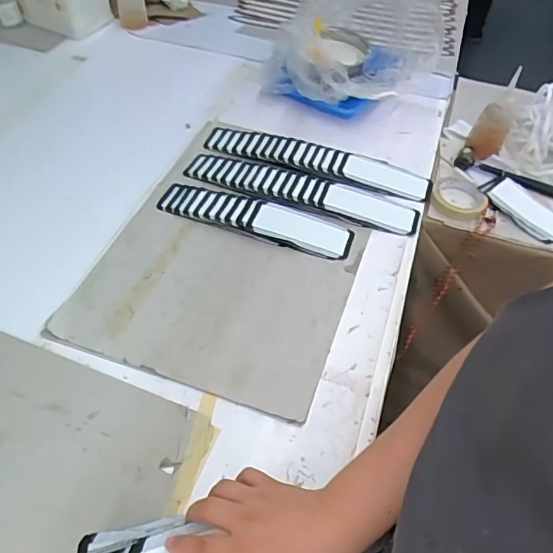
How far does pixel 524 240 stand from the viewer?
2.732ft

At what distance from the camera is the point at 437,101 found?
1.066 metres

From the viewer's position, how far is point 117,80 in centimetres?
116.8

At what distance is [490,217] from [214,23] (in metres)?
0.910

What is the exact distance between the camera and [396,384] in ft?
3.632

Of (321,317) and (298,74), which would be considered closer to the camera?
(321,317)

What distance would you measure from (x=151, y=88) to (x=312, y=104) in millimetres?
410

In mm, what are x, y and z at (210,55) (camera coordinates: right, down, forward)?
(-154, -519, 1175)

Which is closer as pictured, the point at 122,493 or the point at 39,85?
the point at 122,493

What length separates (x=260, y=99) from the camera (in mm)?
1058

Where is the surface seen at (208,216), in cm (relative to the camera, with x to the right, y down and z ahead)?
(-10.9, -9.7, 81.0)

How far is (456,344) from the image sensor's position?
3.395 feet

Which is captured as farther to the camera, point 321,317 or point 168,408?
point 321,317

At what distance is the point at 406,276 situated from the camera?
74.7 cm

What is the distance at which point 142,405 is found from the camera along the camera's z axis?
23.65 inches

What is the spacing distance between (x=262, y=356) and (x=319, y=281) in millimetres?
153

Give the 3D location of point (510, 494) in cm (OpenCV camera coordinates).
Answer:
(10.5, 9.8, 22.5)

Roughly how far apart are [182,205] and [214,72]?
1.580ft

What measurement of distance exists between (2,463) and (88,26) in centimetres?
106.5

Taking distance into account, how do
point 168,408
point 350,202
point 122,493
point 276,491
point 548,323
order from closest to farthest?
point 548,323 → point 276,491 → point 122,493 → point 168,408 → point 350,202

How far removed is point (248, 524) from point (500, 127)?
82.4 cm

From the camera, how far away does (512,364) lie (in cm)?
25.9

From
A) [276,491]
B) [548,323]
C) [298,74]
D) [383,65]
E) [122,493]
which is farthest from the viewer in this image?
[383,65]
